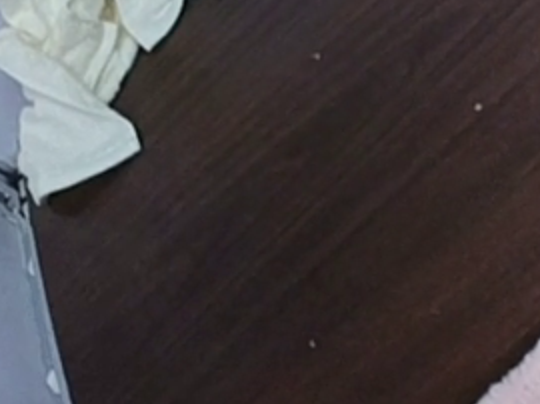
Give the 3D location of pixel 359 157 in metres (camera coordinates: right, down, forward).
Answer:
(0.043, -0.022, 0.322)

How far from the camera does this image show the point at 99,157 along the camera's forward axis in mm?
439

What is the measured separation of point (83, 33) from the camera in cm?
45.6

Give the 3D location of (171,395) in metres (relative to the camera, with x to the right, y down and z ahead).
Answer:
(-0.052, 0.097, 0.330)

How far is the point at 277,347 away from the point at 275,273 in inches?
1.46

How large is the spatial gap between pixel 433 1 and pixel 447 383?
0.651 ft

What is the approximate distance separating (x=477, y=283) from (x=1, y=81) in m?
0.42

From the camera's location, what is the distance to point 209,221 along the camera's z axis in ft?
1.20

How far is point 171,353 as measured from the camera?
0.34 metres

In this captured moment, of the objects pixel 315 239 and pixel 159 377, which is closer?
pixel 315 239

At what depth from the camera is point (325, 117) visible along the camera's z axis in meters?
0.35

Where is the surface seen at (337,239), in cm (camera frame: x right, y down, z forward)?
(3.1, 1.7, 31.0)

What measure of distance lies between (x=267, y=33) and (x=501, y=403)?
265 millimetres

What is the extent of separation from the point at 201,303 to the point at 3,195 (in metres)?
0.29

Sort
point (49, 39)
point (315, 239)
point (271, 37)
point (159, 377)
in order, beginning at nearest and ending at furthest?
point (315, 239) < point (159, 377) < point (271, 37) < point (49, 39)

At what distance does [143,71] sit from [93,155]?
0.07m

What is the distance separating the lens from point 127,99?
468 millimetres

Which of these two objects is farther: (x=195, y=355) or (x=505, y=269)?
(x=195, y=355)

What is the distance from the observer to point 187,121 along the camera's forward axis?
0.41 metres

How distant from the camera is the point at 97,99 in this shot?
45.1 centimetres

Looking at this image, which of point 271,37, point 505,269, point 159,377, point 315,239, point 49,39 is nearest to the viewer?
point 505,269

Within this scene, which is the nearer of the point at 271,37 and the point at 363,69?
the point at 363,69

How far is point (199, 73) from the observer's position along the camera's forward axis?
16.91 inches
